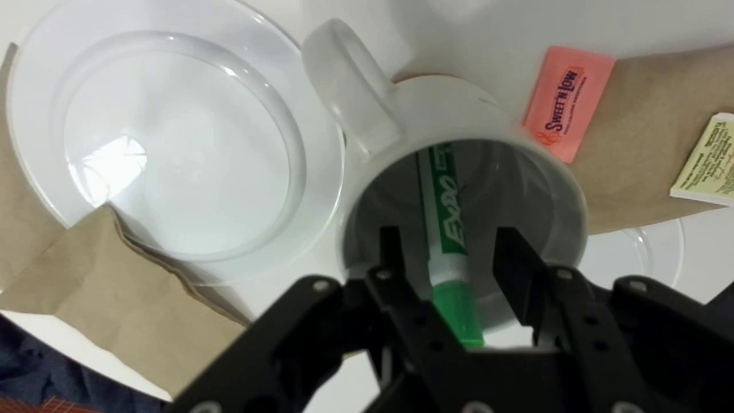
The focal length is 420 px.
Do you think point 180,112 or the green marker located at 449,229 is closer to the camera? green marker located at 449,229
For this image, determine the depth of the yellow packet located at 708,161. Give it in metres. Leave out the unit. 0.256
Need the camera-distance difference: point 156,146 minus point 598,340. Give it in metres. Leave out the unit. 0.147
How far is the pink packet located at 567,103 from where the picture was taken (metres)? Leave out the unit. 0.237
